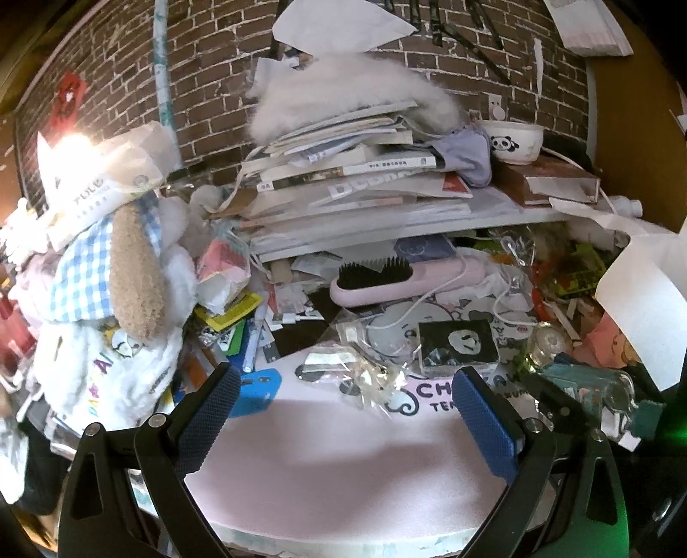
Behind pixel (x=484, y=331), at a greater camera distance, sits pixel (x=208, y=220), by fifteen centimetres.
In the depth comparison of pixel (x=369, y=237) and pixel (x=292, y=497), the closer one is pixel (x=292, y=497).
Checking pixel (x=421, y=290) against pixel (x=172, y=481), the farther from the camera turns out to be pixel (x=421, y=290).
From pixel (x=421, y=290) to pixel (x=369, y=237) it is nine centimetres.
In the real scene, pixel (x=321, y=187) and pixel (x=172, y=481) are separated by thirty-three centimetres, point to point.
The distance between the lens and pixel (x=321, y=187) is thirty-two centimetres.
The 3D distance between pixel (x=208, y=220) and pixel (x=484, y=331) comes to forty-two centimetres.
